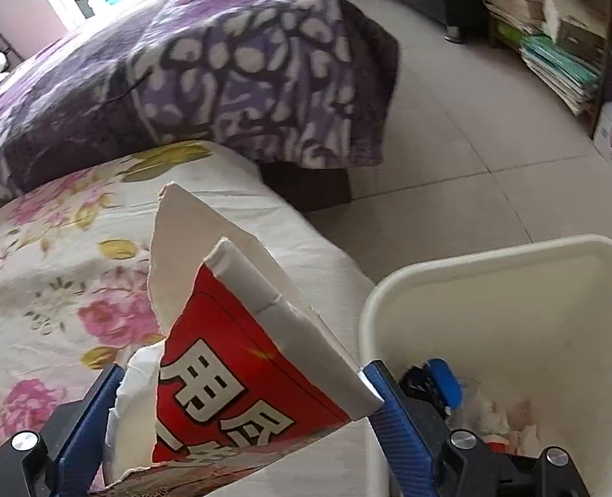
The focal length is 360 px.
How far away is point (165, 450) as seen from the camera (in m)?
0.07

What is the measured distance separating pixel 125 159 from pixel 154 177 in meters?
0.09

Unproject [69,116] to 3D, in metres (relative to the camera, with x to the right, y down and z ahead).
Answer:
(-0.320, -0.195, 0.403)

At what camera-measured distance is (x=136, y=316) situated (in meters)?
0.25

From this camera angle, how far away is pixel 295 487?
0.16m

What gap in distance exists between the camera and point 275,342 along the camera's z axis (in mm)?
66

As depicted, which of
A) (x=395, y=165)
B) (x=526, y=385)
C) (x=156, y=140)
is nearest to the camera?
(x=526, y=385)

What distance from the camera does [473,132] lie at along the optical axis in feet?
2.25

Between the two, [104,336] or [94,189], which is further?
[94,189]

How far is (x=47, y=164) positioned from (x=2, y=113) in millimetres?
349

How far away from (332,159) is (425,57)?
2.483 ft

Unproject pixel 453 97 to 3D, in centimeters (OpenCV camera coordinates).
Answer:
(36.7, -36.4, 77.3)

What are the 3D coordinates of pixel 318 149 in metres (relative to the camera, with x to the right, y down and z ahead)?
(0.016, -0.114, 0.409)

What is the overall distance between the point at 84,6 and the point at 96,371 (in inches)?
129.40

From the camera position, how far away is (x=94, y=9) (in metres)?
2.20

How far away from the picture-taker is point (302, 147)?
1.350 ft

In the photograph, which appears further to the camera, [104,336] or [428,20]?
[428,20]

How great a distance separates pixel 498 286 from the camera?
0.23m

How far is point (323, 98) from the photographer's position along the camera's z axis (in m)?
0.39

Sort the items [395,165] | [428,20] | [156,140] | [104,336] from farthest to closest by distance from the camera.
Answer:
[428,20] → [395,165] → [156,140] → [104,336]

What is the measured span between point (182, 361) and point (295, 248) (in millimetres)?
202

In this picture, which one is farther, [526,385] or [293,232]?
[526,385]

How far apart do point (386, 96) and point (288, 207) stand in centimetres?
27.3
